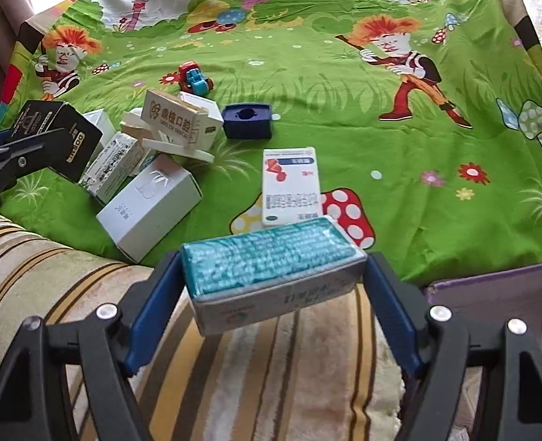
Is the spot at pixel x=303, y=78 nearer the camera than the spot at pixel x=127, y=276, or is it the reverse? The spot at pixel x=127, y=276 is the nearer one.
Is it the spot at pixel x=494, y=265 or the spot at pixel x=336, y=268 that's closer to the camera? Looks like the spot at pixel x=336, y=268.
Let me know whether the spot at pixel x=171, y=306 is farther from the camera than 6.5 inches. no
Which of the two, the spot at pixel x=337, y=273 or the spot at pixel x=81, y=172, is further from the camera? The spot at pixel x=81, y=172 is the more distant one.
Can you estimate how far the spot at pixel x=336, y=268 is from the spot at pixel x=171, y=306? I get 2.5 inches.
